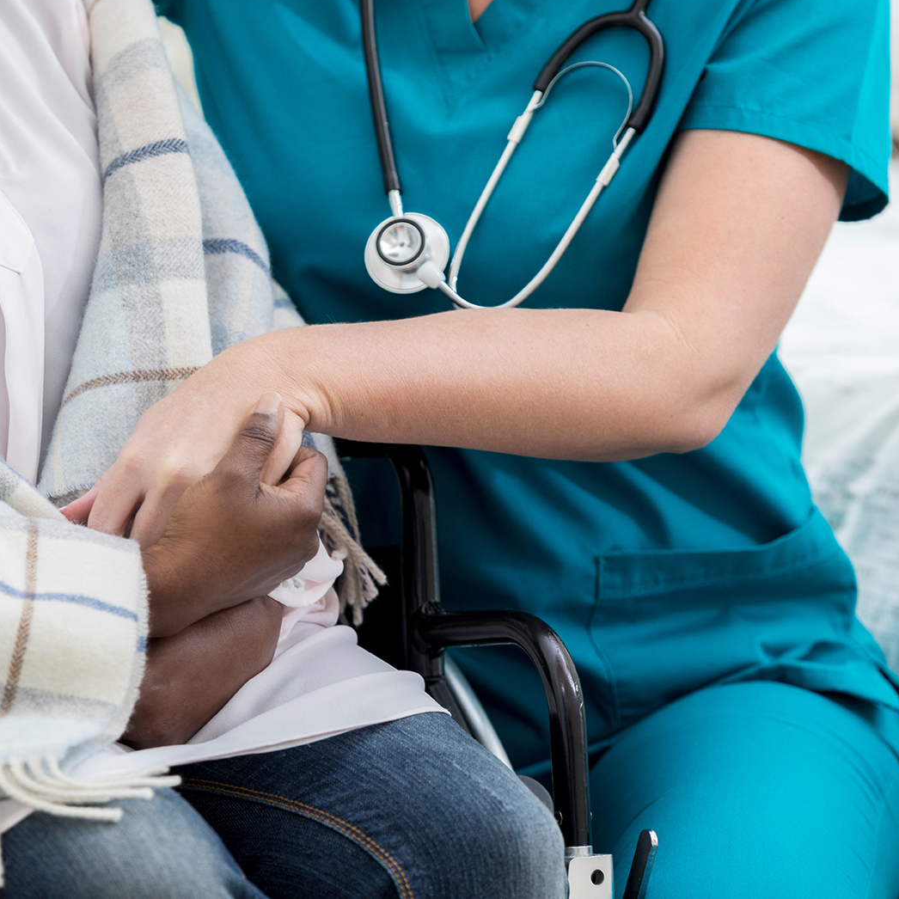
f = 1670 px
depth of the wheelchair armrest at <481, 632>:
84.5cm
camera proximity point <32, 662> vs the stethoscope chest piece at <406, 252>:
point <32, 662>
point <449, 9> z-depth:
96.3cm
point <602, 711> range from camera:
99.2cm
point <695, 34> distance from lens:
91.6cm
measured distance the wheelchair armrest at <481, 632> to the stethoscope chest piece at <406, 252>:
21.0cm
